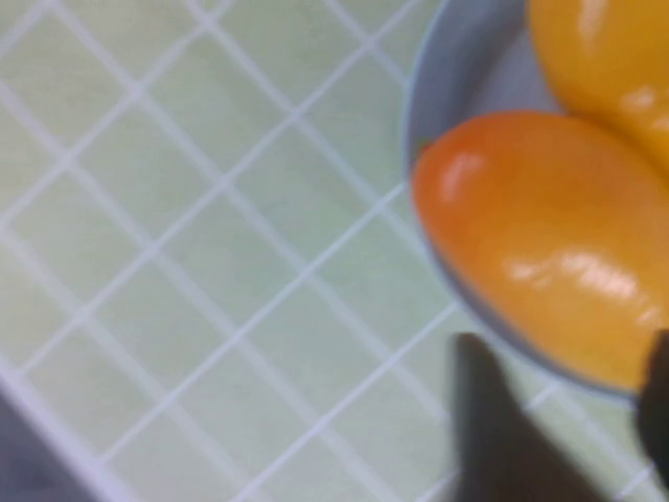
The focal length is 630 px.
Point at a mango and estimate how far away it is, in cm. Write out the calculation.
Position in the image: (545, 209)
Opposite edges: (493, 309), (643, 156)
Apparent size = sqrt((643 - 493)^2 + (309 - 156)^2) = 214 px
Real size: about 7.0 cm
Distance = focal length * real size / apparent size = 630 * 7.0 / 214 = 20.6 cm
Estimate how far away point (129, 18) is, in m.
0.27
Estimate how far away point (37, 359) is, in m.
0.27
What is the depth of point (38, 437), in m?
0.27
